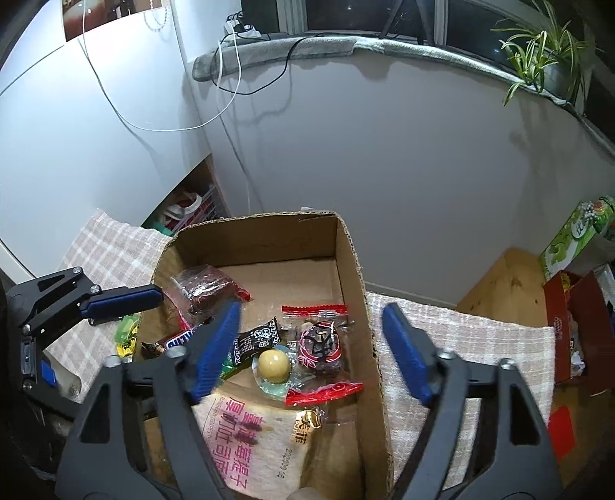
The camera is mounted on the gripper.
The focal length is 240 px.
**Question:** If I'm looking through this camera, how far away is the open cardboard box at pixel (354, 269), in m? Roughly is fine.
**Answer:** ~0.17 m

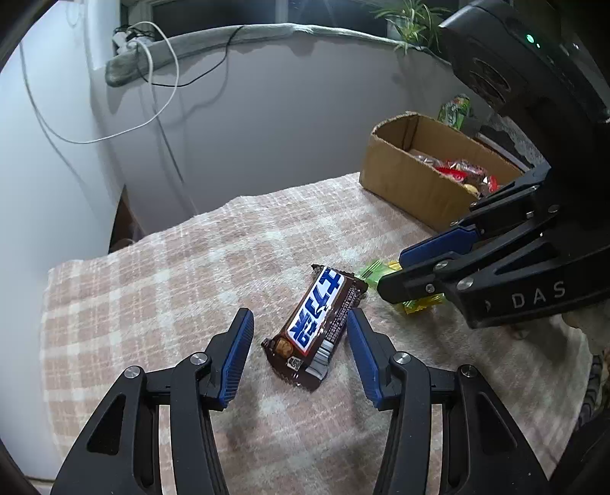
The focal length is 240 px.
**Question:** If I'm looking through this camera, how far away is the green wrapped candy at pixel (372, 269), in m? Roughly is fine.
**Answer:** ~0.17 m

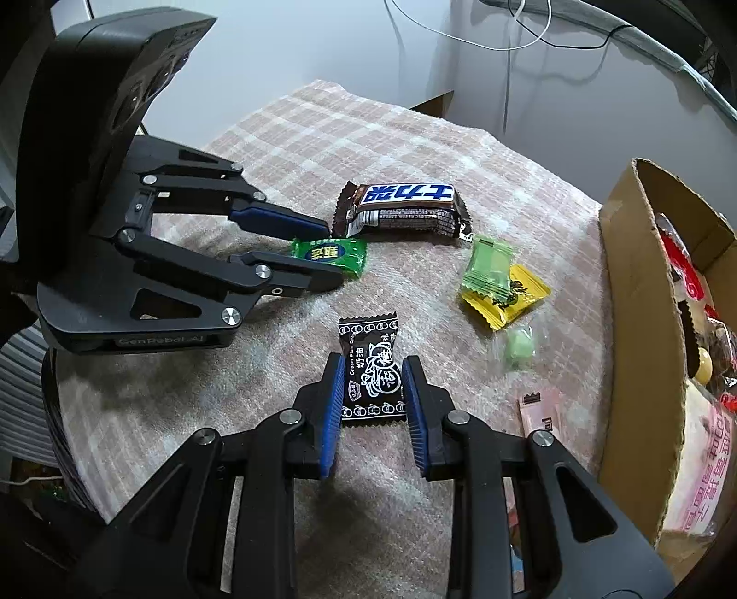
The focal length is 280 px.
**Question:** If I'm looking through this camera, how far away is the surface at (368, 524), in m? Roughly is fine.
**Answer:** ~0.09 m

